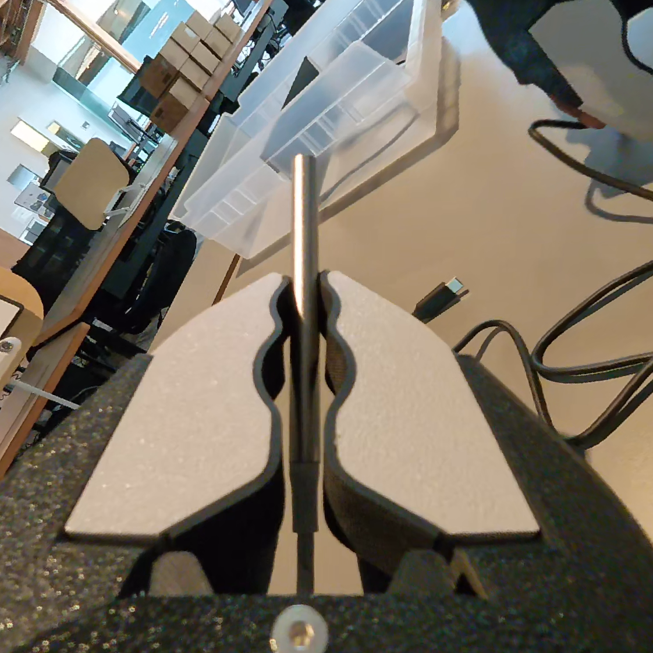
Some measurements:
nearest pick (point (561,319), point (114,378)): point (114,378)
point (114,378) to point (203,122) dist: 2.618 m
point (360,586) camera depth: 0.221 m
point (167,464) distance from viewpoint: 0.071 m
